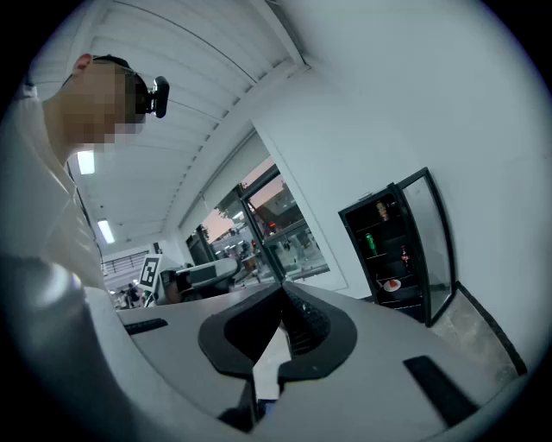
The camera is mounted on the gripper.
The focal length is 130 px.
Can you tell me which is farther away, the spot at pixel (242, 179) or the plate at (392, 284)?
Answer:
spot at pixel (242, 179)
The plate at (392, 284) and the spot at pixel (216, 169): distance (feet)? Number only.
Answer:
9.4
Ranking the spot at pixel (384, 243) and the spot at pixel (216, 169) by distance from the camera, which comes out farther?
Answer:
spot at pixel (216, 169)
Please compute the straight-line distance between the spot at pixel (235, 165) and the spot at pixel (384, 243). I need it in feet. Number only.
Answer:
7.1
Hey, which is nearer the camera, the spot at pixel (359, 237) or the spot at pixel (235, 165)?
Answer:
spot at pixel (359, 237)
